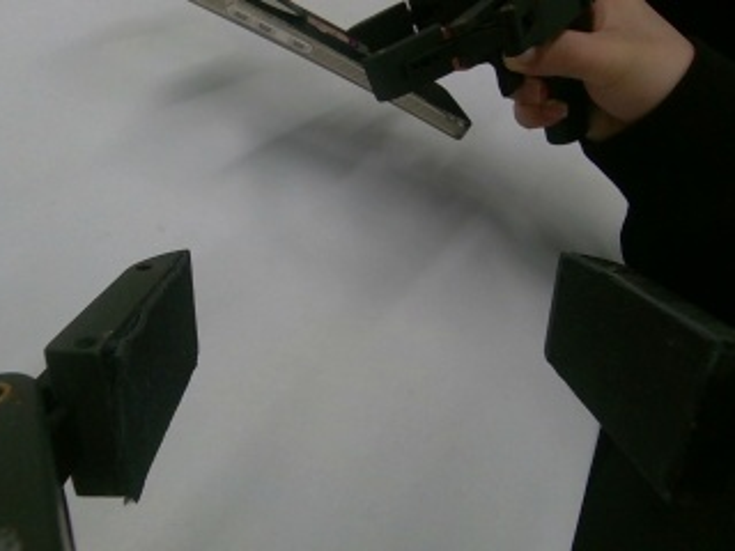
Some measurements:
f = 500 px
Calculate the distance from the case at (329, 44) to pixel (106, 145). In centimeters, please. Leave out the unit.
12.7
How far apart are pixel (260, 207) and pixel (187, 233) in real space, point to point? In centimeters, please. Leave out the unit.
4.6
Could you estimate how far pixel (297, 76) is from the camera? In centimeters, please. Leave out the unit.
35.5
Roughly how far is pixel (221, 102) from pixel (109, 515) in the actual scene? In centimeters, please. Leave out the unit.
23.7
